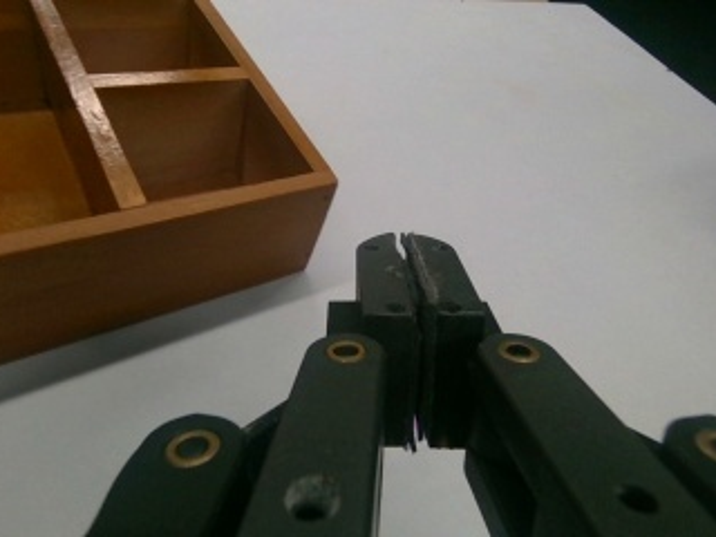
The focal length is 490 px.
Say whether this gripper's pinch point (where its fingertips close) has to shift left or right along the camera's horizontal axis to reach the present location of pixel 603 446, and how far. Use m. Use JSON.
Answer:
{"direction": "right", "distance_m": 0.019}

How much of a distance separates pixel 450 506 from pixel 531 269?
0.416 ft

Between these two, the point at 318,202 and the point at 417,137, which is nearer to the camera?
the point at 318,202

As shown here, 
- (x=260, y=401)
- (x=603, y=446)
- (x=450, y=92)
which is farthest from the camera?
(x=450, y=92)

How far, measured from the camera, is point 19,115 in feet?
0.666

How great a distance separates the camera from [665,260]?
0.935ft

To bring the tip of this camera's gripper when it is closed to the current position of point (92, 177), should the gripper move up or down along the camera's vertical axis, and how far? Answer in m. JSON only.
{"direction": "up", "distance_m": 0.037}

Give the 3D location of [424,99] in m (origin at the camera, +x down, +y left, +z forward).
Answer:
(-0.110, -0.043, 0.317)

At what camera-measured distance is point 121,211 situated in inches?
5.12

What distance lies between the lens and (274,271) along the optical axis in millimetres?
188

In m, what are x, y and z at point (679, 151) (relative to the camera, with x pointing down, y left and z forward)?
(-0.095, -0.258, 0.391)

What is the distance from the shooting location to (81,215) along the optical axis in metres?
0.182

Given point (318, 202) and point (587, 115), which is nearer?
point (318, 202)

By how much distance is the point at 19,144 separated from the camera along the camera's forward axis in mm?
194

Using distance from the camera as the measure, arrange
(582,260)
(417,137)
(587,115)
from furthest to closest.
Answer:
(587,115), (417,137), (582,260)

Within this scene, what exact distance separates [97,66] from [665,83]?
0.510 meters

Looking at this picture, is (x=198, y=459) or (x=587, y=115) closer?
(x=198, y=459)

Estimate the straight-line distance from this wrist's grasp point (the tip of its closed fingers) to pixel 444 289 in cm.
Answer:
2.6

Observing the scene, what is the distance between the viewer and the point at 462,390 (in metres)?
0.084

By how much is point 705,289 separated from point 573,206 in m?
0.086

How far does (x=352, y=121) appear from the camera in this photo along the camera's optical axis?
27.7cm

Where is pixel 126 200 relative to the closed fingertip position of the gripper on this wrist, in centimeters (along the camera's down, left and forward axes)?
(-2.5, 7.3, 2.0)

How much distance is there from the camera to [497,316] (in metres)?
0.216

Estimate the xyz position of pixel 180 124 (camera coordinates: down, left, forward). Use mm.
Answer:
(-56, 68, 184)

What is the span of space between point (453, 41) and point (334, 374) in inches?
15.13

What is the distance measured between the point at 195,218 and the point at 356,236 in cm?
9.4

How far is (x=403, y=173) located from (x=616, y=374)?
14.1 cm
